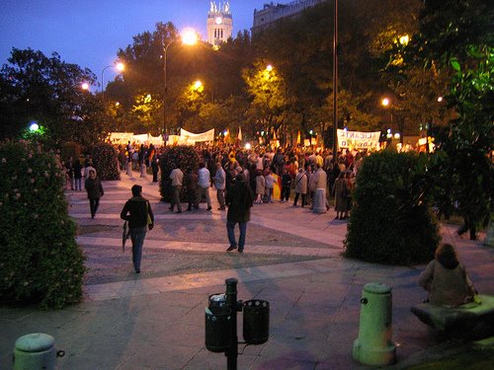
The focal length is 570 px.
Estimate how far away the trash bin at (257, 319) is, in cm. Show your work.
Edge pixels: (256, 299), (256, 345)
Physical size ≈ 37.2 cm
Apparent size = 345 - 299 = 46 px
Distance from the camera = focal length * physical size / apparent size = 570 * 37.2 / 46 = 461.0 cm
